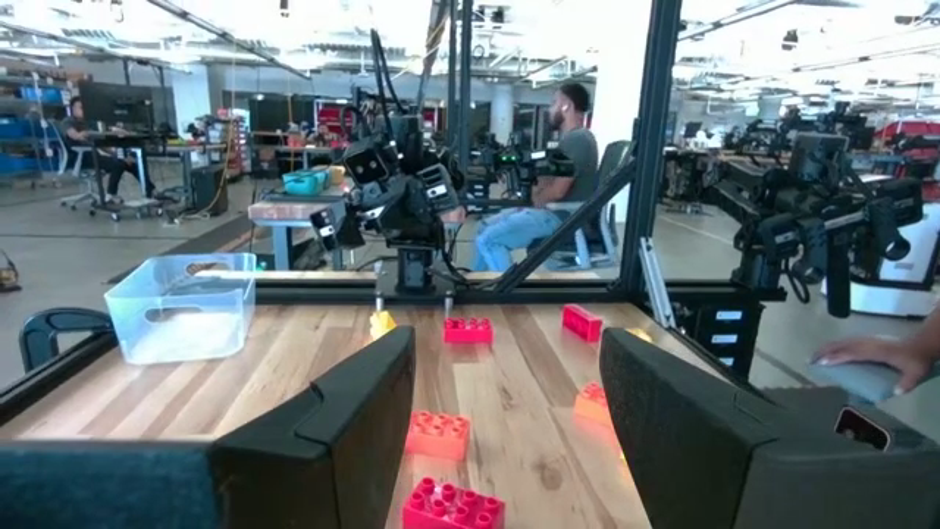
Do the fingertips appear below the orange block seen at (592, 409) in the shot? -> no
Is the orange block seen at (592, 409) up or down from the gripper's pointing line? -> down
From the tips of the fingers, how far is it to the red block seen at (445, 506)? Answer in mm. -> 256 mm
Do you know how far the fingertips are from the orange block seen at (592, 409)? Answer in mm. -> 389 mm
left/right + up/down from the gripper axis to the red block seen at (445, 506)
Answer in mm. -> left: 30 mm, down: 205 mm
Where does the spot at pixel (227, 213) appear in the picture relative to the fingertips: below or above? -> above
